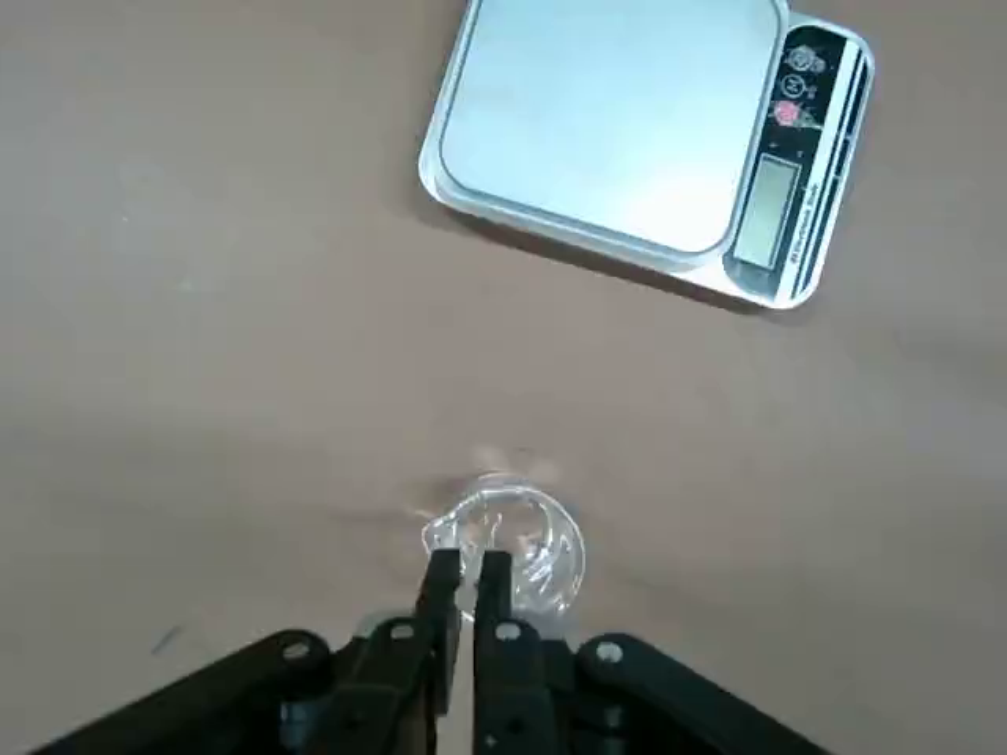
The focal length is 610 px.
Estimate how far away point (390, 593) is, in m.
0.301
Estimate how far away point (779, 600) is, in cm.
31.1
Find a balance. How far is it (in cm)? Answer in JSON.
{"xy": [612, 126], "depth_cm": 27.8}
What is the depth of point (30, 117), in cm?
29.7
